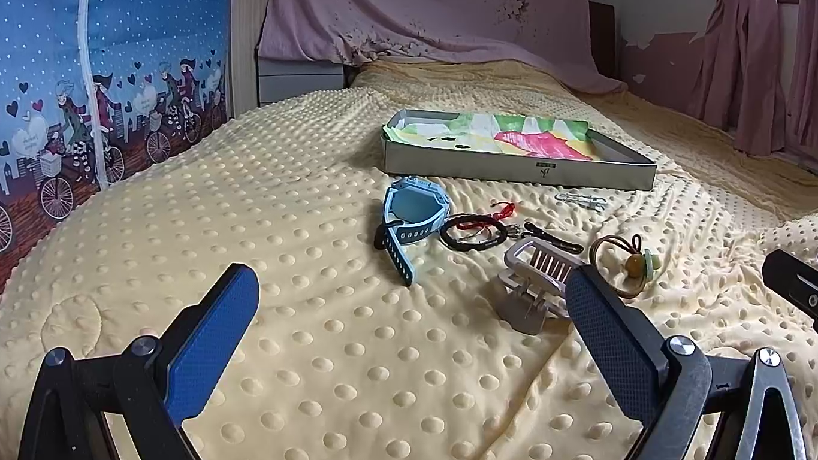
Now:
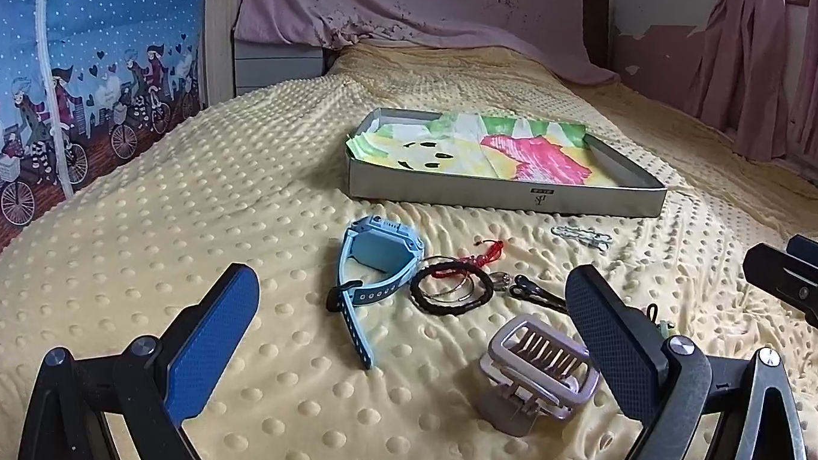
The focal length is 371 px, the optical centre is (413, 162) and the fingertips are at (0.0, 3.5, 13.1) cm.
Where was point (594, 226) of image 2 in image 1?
[592, 194]
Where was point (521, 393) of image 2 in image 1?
[532, 291]
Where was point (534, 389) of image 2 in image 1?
[542, 284]
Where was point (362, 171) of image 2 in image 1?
[396, 149]
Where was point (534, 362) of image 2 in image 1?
[541, 271]
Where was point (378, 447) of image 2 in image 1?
[420, 336]
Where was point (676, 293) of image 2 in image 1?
[663, 239]
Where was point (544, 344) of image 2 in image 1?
[550, 260]
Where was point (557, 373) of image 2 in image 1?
[562, 280]
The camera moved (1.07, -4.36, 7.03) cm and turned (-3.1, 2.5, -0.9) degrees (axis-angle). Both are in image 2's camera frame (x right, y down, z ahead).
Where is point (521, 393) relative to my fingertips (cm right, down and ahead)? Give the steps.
Same point in image 1: (532, 291)
Lens distortion: too large to triangulate
Depth ~ 15.0 cm
Right of the camera ~ 5.3 cm
Down from the camera ~ 11.3 cm
From the fingertips = (right, down, depth) - fingertips = (5.3, 11.3, 15.0) - (0.0, 3.5, 13.1) = (5.3, 7.8, 1.9) cm
If I closed now, would that point be between the fingertips? no
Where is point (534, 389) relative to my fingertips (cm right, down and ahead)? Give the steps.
Same point in image 1: (542, 284)
Lens distortion: too large to triangulate
Depth ~ 14.6 cm
Right of the camera ~ 5.8 cm
Down from the camera ~ 10.8 cm
From the fingertips = (right, down, depth) - fingertips = (5.8, 10.8, 14.6) - (0.0, 3.5, 13.1) = (5.8, 7.3, 1.5) cm
If I closed now, would that point be between the fingertips? no
